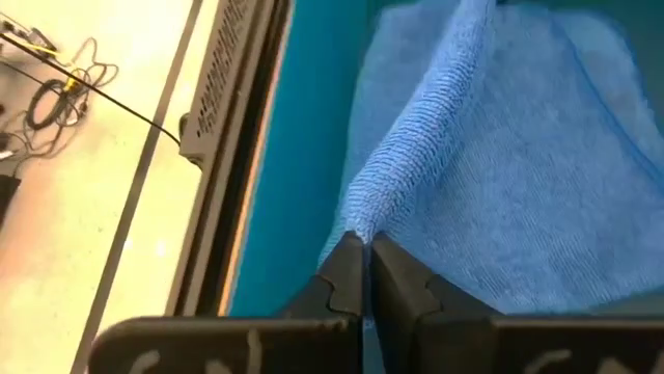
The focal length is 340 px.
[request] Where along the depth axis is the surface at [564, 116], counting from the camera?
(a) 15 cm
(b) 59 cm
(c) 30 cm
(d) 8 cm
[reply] a
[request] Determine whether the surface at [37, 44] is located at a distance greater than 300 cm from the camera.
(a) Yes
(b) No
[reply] b
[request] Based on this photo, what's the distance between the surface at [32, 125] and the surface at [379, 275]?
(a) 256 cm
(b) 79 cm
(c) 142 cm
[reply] a
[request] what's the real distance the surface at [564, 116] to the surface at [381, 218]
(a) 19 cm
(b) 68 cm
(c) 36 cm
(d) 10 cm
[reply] d
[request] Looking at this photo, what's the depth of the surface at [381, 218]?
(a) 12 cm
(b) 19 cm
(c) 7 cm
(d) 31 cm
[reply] a
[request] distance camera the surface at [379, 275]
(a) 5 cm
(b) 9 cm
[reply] b
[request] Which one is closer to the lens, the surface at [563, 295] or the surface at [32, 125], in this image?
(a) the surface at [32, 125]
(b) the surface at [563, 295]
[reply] b
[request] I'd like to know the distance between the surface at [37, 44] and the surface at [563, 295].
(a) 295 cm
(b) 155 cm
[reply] a
